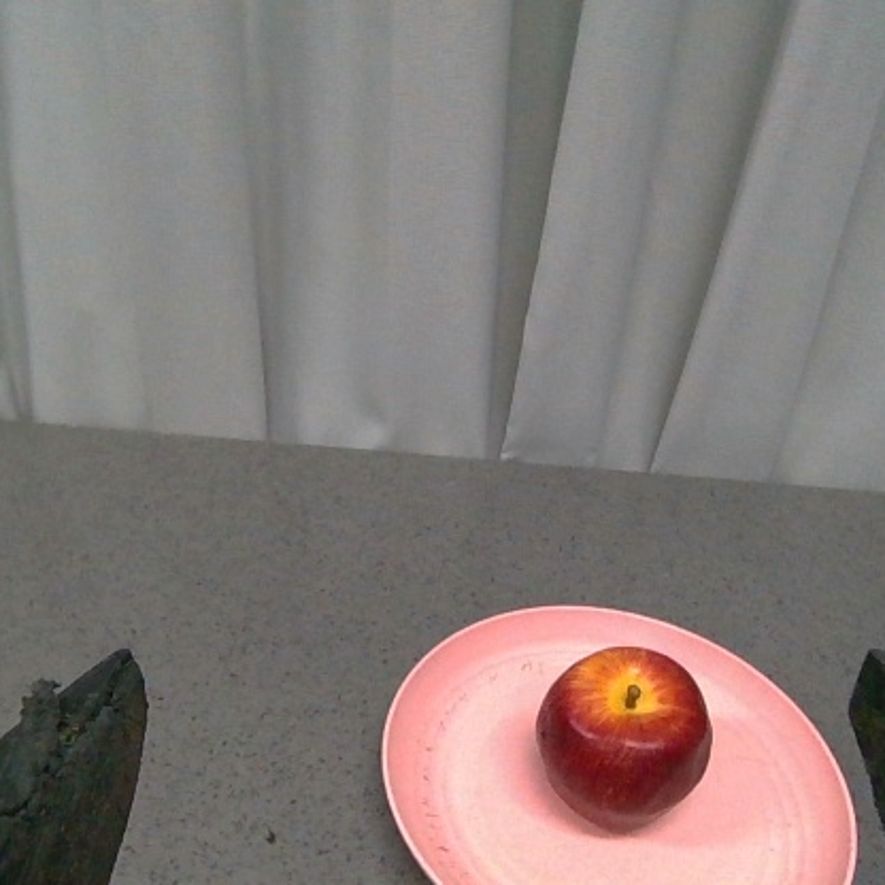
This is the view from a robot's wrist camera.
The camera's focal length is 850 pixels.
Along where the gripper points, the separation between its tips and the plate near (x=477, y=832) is 7.8 inches.
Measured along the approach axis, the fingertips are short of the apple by 7.8 inches.
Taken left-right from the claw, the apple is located 3.3 inches right.
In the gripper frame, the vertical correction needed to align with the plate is 10.4 inches down.
